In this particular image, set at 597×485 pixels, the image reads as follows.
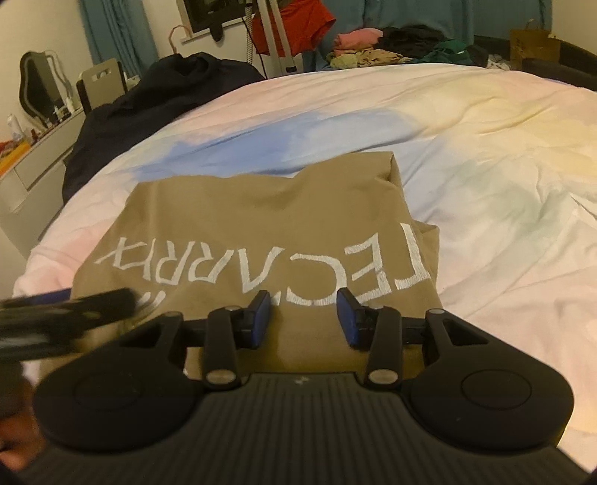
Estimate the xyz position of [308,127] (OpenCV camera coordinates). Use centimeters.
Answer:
(0.6, -14.6, 36.3)

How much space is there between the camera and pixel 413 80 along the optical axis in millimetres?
434

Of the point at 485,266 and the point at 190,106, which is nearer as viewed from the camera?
the point at 485,266

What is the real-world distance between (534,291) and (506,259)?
36 millimetres

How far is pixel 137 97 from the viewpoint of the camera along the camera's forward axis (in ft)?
1.53

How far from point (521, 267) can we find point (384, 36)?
1337 mm

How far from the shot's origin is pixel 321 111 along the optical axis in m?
0.40

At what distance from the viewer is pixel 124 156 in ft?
1.52

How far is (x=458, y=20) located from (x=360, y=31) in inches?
23.94

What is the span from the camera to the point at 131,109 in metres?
0.48

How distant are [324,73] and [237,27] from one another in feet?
4.16

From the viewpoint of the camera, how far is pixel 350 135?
0.33 m

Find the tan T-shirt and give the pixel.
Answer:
[261,231]

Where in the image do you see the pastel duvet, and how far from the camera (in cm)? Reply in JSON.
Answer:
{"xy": [485, 157], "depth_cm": 26.8}

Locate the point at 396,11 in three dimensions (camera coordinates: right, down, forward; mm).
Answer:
(492, -1181, 1066)

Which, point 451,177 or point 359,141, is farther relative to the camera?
point 359,141

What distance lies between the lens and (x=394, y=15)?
1.08 meters

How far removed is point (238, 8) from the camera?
1252 millimetres

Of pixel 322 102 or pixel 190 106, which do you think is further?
pixel 190 106
